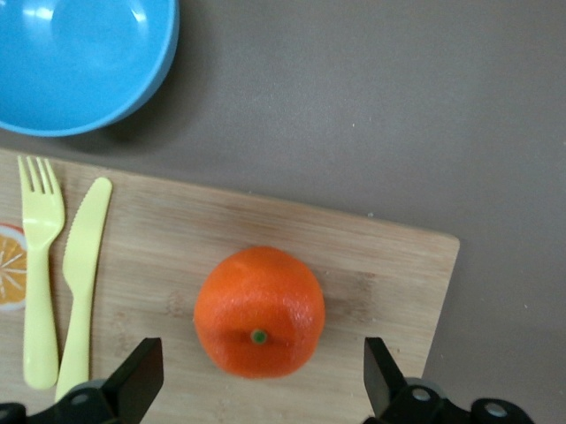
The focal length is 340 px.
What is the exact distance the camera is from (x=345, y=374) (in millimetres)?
238

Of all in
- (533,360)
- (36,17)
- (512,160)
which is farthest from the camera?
(533,360)

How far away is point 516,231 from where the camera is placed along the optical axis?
0.784ft

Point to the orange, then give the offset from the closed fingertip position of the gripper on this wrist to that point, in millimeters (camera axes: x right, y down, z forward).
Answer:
[258,312], offset (-3, -13, 9)

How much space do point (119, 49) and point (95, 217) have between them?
0.347 feet

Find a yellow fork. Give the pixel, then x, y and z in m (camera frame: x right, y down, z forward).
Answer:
(40,283), at (-0.160, 0.044, 0.221)

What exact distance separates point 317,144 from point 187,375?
183 mm

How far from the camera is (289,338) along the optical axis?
17.5cm

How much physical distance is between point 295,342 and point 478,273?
15.1 cm

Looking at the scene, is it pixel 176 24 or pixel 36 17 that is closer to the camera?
pixel 176 24

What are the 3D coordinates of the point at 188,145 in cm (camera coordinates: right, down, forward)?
(-6.4, -4.7, 22.7)

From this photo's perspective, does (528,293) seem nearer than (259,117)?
No

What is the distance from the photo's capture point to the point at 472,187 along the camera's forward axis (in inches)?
9.21

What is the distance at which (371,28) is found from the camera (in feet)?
0.715

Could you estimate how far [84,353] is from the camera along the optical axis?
233 millimetres

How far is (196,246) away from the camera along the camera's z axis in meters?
0.224

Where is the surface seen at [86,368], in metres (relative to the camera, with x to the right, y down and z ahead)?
(-0.138, 0.106, 0.235)

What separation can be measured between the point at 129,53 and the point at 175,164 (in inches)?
2.83

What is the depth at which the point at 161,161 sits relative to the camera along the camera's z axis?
22.9cm
